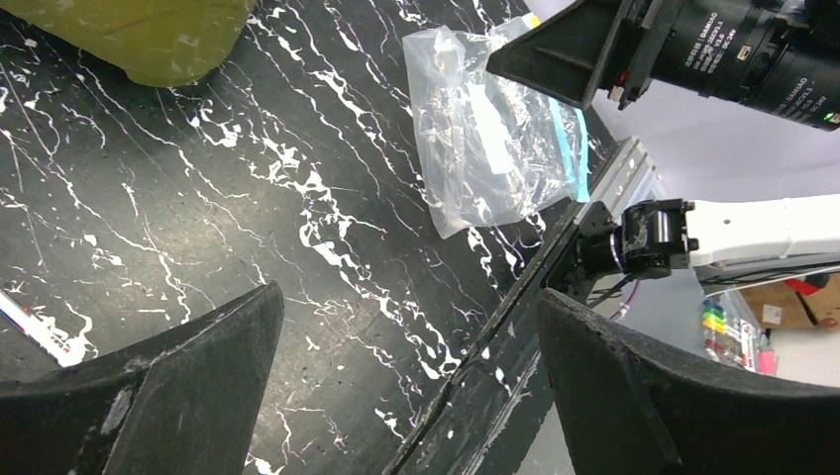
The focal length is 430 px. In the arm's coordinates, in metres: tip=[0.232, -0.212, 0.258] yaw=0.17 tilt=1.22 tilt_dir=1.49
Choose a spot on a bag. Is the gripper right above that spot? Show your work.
Bag: pixel (502, 142)
Going straight down, the gripper lands at: (240, 332)
Error right in the image ≈ 0.287 m
Error up in the image ≈ 0.246 m
Image right, in the arm's axes = (cos(yaw), sin(yaw)) = (cos(0.17), sin(0.17)) = (0.986, 0.169)
Image up, in the arm's axes = (-sin(yaw), cos(yaw)) = (-0.169, 0.986)
Move = error right · image right + error up · image up = 0.287 · (0.986, 0.169) + 0.246 · (-0.169, 0.986) = (0.241, 0.291) m
New position = tip + move = (0.232, -0.212) + (0.241, 0.291) = (0.473, 0.079) m
Length of the move = √(0.241² + 0.291²) = 0.378 m
Lined up (within 0.02 m)? 0.378 ≥ 0.02, so no
